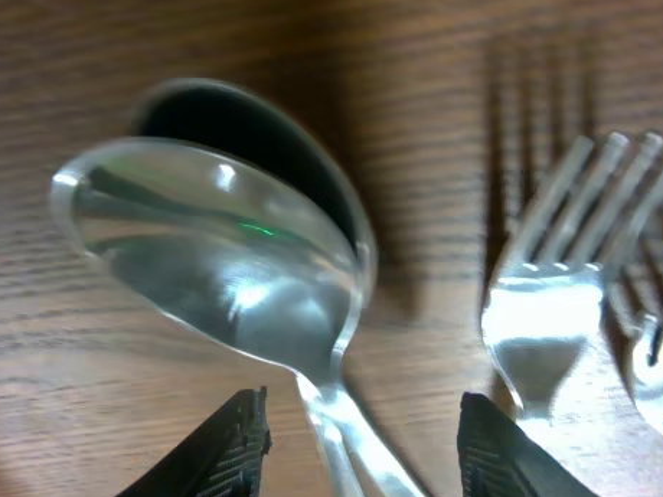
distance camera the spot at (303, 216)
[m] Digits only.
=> 0.084
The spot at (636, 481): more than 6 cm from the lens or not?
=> Yes
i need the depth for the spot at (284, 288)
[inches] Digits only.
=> 3.6
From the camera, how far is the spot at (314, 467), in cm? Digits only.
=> 13.7
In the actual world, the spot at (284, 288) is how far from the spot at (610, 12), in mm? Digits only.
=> 78
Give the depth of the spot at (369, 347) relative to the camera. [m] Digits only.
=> 0.116
